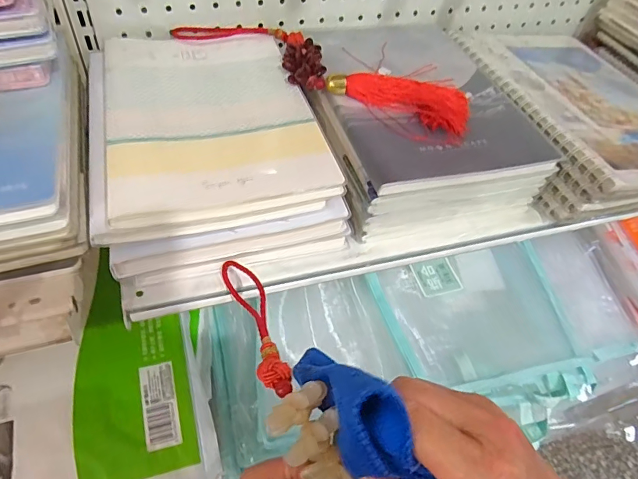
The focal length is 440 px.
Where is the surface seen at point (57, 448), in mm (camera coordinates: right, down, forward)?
(-247, 197, 402)

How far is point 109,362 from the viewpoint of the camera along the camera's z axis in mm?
453

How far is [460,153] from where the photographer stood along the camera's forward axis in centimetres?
39.5

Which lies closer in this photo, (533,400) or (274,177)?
(274,177)

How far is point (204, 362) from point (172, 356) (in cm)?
4.3

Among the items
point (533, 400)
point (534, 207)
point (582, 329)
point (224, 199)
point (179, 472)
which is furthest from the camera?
point (582, 329)

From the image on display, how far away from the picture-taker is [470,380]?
1.684 feet

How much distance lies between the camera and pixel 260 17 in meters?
0.493

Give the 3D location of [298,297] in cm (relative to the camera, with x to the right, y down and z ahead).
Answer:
(-2.6, 7.3, 55.8)

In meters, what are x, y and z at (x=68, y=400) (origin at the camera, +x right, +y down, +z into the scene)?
(-0.250, 0.160, 0.425)

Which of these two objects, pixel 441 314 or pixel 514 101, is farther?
pixel 441 314

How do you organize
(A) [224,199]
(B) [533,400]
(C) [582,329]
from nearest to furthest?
(A) [224,199]
(B) [533,400]
(C) [582,329]

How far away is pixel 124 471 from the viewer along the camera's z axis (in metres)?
0.409

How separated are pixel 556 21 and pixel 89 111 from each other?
62.2 cm

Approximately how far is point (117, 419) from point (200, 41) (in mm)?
412

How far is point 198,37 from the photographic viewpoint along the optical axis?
48.3 cm

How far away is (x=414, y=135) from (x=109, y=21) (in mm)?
330

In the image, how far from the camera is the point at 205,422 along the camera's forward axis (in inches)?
17.49

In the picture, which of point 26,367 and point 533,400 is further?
point 533,400

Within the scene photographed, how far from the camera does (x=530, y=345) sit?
22.46 inches

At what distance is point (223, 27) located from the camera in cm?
48.6

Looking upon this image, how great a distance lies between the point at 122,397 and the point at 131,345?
56 mm

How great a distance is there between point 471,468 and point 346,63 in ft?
1.310
